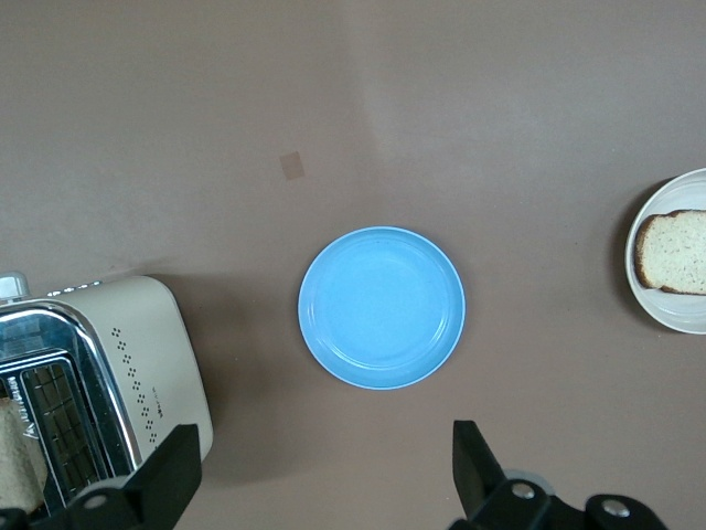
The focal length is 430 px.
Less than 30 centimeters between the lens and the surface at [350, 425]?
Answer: no
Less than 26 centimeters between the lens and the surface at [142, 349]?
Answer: no
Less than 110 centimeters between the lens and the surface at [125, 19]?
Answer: yes
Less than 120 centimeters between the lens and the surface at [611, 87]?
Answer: yes
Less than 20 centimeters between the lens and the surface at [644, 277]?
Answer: no
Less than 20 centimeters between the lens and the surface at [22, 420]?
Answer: no
